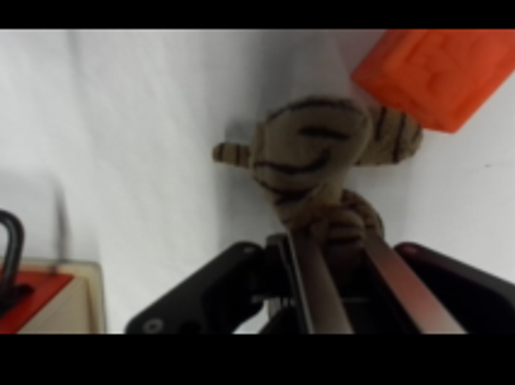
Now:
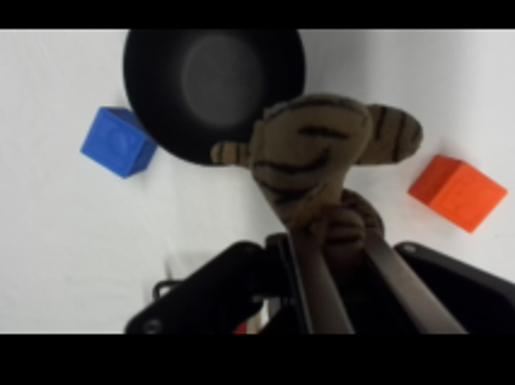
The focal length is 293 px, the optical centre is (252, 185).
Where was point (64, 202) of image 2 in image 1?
out of view
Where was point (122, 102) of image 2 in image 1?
out of view
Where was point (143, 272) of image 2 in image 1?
out of view
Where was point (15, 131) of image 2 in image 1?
out of view
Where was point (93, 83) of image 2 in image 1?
out of view
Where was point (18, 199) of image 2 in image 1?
out of view
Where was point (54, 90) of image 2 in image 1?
out of view
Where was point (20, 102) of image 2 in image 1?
out of view
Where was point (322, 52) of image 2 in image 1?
out of view
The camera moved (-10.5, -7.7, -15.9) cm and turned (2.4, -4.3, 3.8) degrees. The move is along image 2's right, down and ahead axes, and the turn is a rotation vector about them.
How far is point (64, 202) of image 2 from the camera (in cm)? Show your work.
Match in image 1: out of view, so can't triangulate
Estimated depth ≈ 38.2 cm
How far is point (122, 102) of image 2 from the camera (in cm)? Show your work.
Match in image 1: out of view, so can't triangulate
Estimated depth ≈ 35.0 cm
